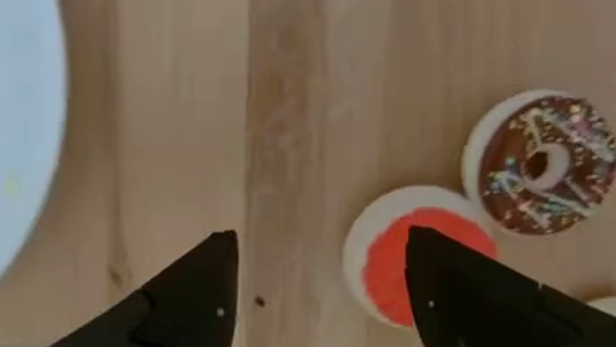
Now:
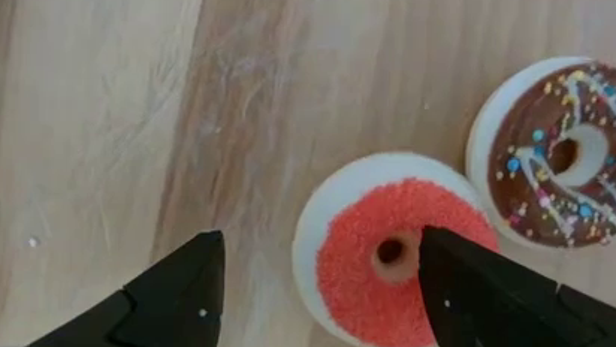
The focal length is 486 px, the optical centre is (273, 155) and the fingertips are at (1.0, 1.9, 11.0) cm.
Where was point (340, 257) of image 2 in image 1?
[379, 269]
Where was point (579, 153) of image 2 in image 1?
[549, 160]
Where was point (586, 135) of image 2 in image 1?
[551, 148]
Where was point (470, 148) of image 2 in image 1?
[463, 169]
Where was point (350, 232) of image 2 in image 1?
[383, 251]
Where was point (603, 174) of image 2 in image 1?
[567, 176]
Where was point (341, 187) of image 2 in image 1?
[372, 218]
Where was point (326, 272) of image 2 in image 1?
[370, 281]
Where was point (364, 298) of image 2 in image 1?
[400, 295]
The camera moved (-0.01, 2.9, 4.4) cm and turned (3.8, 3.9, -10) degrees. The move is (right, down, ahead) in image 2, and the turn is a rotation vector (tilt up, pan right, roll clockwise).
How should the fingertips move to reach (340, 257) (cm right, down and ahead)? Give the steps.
In image 1: (379, 269)
Lens distortion: small
Corrected for the turn = (379, 269) rotated by (-3.8, -3.9, 10) degrees = (322, 316)
Parallax in y = 316 - 257 = 59 px
Pixels from centre = 316 - 155 = 161 px
Depth = (focal length * move down - pixels from centre * move ahead) / parallax = (486 * 2.9 - 161 * 4.4) / 59 = (1409.4 - 708.4) / 59 = 701 / 59 = 11.9 cm
Right of the camera = (x - centre x) * depth / focal length = (340 - 273) * 11.9 / 486 = 1.6 cm
Down from the camera = (y - centre y) * depth / focal length = (257 - 155) * 11.9 / 486 = 2.5 cm
Offset = (right, down, depth) - fingertips = (1.6, 2.5, 11.9) - (1.0, 1.9, 11.0) = (0.6, 0.6, 0.9) cm
If I closed now, would that point be between the fingertips? maybe
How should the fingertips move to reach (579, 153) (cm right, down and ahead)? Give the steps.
In image 1: (549, 160)
Lens distortion: small
Corrected for the turn = (549, 160) rotated by (-3.8, -3.9, 10) degrees = (501, 235)
Parallax in y = 235 - 153 = 82 px
Pixels from centre = 235 - 155 = 80 px
Depth = (focal length * move down - pixels from centre * move ahead) / parallax = (486 * 2.9 - 80 * 4.4) / 82 = (1409.4 - 352) / 82 = 1057.4 / 82 = 12.9 cm
Right of the camera = (x - centre x) * depth / focal length = (579 - 273) * 12.9 / 486 = 8.1 cm
Down from the camera = (y - centre y) * depth / focal length = (153 - 155) * 12.9 / 486 = -0.1 cm
Offset = (right, down, depth) - fingertips = (8.1, -0.1, 12.9) - (1.0, 1.9, 11.0) = (7.1, -2.0, 1.9) cm
If I closed now, would that point be between the fingertips? no
